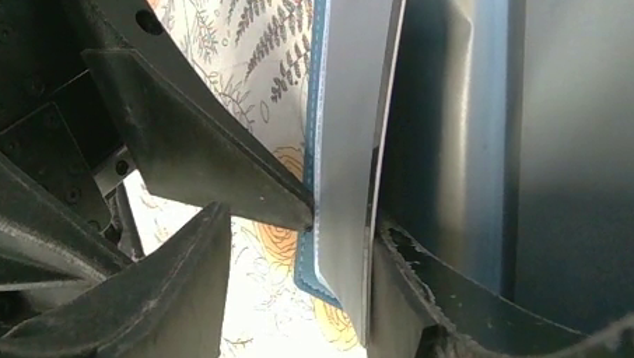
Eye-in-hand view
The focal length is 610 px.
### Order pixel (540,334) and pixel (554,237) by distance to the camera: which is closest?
pixel (540,334)

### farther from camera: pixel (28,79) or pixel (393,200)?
pixel (28,79)

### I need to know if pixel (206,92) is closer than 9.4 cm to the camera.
no

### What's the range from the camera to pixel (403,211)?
13.0 cm

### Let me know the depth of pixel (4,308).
17.4 cm

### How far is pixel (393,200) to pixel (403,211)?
0.4 cm

